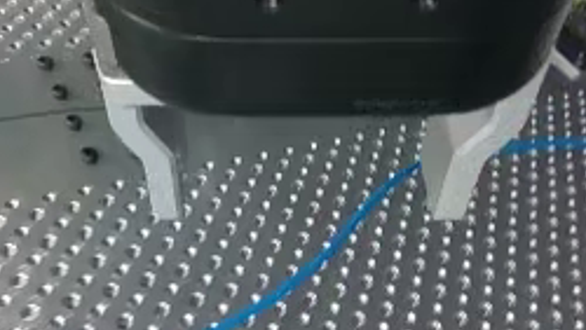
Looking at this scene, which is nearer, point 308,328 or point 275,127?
point 308,328

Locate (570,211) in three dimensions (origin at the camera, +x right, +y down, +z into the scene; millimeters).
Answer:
(193, 33, 509)

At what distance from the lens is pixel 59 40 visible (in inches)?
19.46

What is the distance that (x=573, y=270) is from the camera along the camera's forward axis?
467mm

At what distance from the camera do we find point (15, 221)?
0.375 meters

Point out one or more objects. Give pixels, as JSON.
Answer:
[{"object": "cable", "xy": [298, 279]}]

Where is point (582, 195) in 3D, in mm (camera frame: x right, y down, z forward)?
(208, 22, 527)

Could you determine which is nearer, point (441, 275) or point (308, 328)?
point (308, 328)

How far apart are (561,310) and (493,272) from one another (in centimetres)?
4.4

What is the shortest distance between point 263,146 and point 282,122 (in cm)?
3.0

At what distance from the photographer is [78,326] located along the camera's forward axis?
1.119ft

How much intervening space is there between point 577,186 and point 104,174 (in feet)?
1.113

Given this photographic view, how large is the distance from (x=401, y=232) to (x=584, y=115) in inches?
9.81

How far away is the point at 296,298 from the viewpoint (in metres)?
0.389

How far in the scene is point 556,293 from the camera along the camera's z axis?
0.446m

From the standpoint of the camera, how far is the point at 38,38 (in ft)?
1.605

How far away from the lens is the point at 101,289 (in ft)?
1.181
